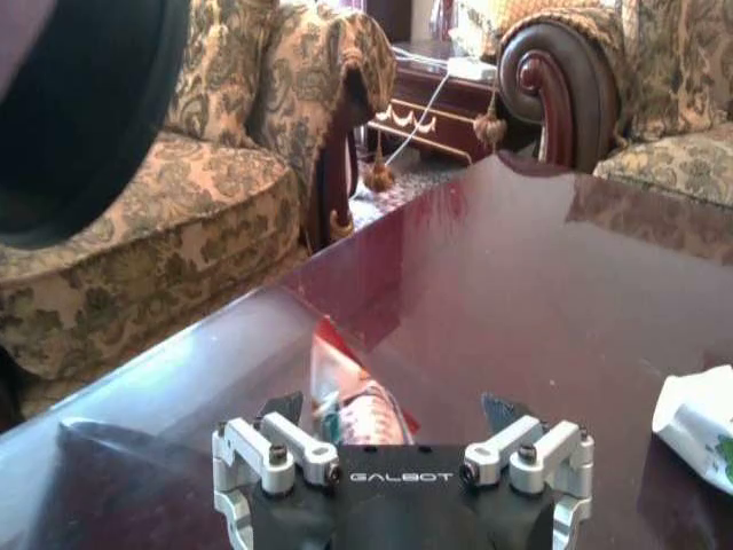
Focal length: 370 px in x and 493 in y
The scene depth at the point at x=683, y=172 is eighty-five centimetres.
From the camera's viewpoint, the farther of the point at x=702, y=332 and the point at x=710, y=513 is the point at x=702, y=332.
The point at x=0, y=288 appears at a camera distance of fifty-two centimetres.
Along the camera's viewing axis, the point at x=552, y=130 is one hundred three centimetres out.
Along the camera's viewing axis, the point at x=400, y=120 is one hundred forty-nine centimetres out.
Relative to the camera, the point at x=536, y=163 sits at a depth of sixty-seven centimetres.
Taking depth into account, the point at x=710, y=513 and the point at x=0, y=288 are seventy-nine centimetres apart.
